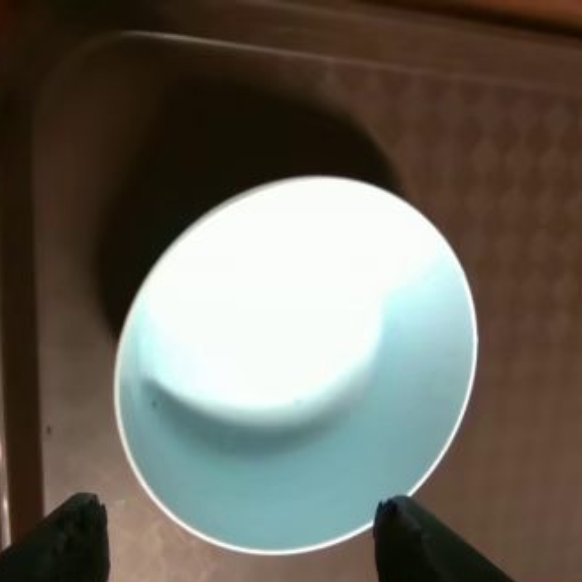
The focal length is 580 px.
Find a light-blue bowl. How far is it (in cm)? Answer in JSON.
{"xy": [297, 354], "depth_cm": 22.5}
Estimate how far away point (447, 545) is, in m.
0.074
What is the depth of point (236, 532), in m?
0.184
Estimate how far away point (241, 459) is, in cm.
21.6
